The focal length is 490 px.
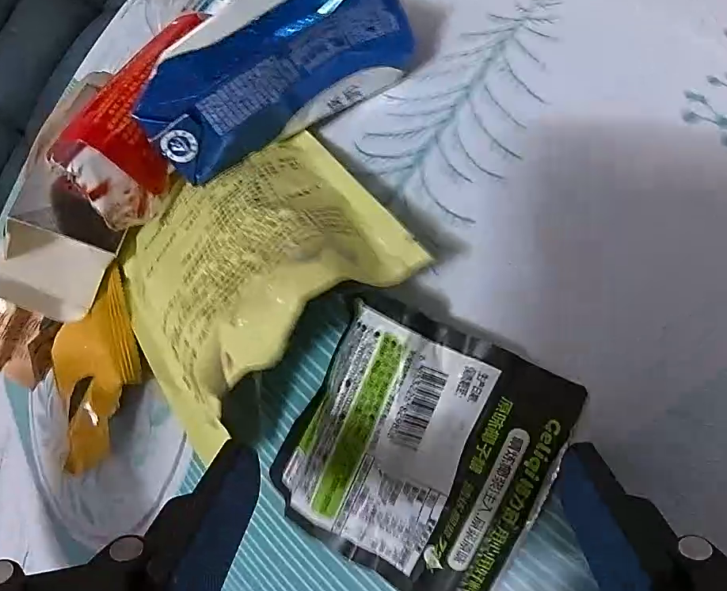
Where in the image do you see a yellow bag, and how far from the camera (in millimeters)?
[260,267], 152 millimeters

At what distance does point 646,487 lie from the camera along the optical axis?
0.342 ft

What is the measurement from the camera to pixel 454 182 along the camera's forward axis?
157mm

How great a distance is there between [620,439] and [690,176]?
81 mm

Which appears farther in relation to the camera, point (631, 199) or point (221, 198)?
point (221, 198)

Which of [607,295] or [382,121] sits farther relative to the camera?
[382,121]

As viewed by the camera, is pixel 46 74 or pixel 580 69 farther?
pixel 46 74

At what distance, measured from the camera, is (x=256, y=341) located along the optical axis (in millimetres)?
144

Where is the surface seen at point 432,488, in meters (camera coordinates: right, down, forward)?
(0.020, 0.056, 0.131)

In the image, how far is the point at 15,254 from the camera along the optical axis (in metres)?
0.197

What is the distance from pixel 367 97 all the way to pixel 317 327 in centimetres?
9.6

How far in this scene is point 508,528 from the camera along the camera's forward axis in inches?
4.68

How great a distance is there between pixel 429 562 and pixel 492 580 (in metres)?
0.020

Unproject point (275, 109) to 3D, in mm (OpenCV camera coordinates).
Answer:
(-35, -73, 178)

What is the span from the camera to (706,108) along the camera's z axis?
11.8 cm

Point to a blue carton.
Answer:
[284, 70]

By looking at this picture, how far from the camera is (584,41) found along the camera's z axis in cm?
14.5

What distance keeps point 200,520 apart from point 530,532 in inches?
3.45

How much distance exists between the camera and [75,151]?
0.550ft

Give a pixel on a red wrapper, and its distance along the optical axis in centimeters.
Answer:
(110, 132), 17.2 centimeters
